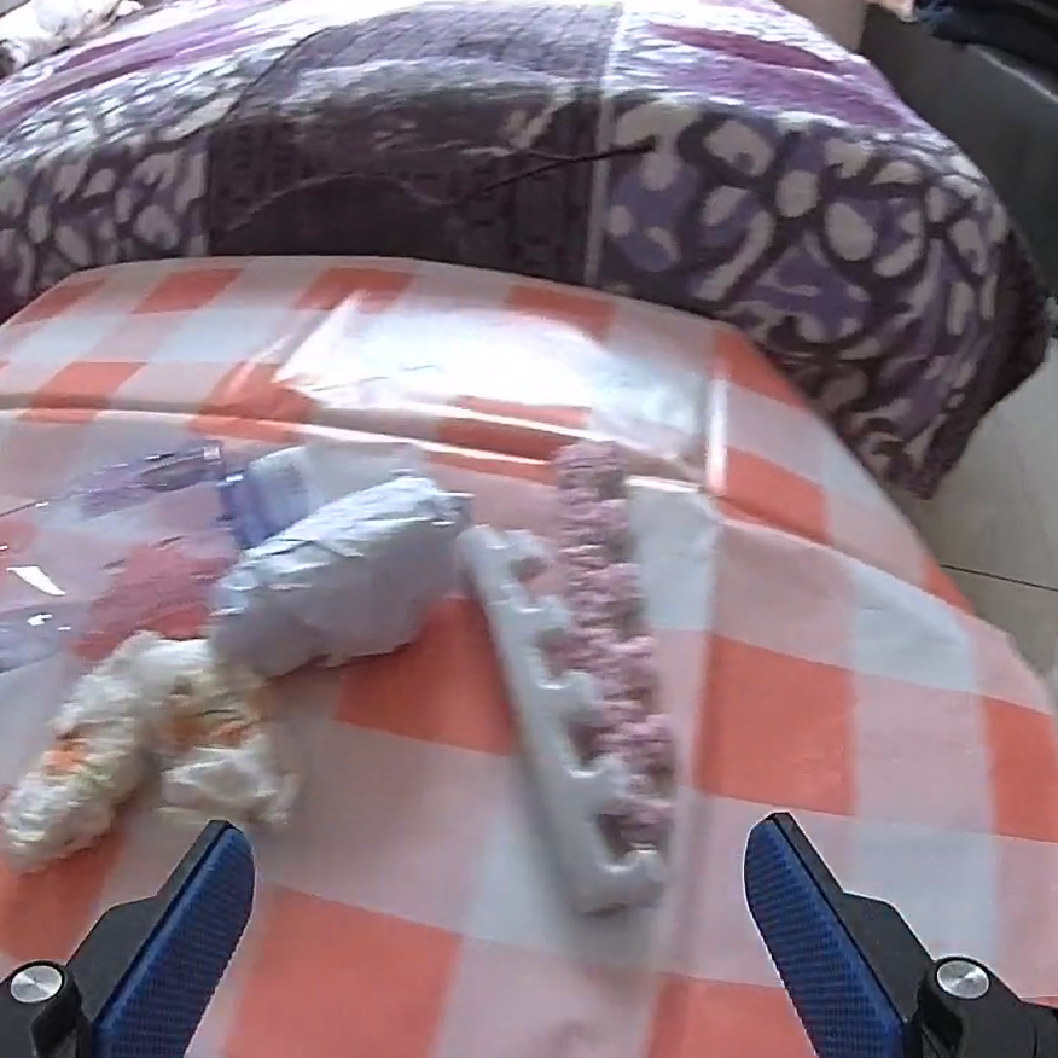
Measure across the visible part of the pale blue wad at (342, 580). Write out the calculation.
Real size ≈ 5.0 cm
Edges: (309, 513), (380, 655)
Size in the image = √((380 − 309)² + (655 − 513)²) = 159 px
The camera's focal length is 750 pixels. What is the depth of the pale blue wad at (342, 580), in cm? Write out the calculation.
Distance = focal length × real size ÷ size in the image = 750 × 5.0 ÷ 159 = 23.6 cm
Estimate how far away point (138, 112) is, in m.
0.430
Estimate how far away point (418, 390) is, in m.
0.318
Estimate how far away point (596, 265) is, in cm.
41.1
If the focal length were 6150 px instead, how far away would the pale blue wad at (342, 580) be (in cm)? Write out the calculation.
Distance = focal length × real size ÷ size in the image = 6150 × 5.0 ÷ 159 = 193.4 cm
